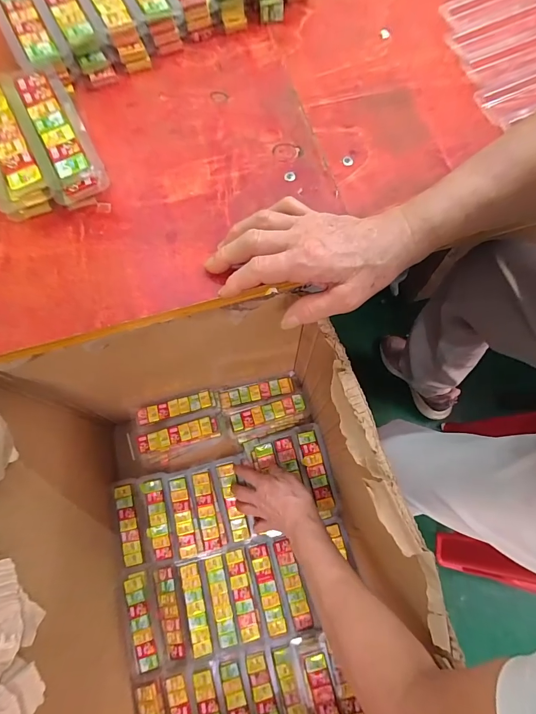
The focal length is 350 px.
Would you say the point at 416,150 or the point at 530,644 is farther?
the point at 530,644

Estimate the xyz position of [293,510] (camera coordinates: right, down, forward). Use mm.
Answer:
(31, 188, 397)

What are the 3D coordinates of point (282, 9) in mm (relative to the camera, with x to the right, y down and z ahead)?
(16, -363, 412)

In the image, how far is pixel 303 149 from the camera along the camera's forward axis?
36.0 centimetres

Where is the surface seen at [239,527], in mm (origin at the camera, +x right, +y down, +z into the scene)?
(-45, 274, 521)

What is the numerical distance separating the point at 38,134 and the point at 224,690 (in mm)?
667

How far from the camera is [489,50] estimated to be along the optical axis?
15.58 inches

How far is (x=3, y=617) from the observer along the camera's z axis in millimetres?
263

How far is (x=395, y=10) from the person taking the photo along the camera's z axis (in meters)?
0.421

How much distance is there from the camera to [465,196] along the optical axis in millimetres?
266

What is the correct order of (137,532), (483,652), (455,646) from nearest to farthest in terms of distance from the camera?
(455,646)
(137,532)
(483,652)

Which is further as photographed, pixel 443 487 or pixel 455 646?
pixel 443 487

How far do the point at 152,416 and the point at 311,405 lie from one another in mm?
253

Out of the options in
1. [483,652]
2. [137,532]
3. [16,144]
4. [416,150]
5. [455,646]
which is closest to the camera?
[455,646]

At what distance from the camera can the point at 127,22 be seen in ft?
1.204

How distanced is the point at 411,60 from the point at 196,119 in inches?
9.31

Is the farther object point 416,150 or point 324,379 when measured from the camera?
point 324,379

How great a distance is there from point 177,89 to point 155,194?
0.127 metres

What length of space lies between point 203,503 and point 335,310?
0.405 meters

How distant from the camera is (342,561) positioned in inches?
13.14

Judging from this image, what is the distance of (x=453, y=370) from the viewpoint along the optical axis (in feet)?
2.483

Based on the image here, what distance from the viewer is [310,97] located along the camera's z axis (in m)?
0.381

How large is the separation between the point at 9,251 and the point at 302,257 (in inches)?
10.10
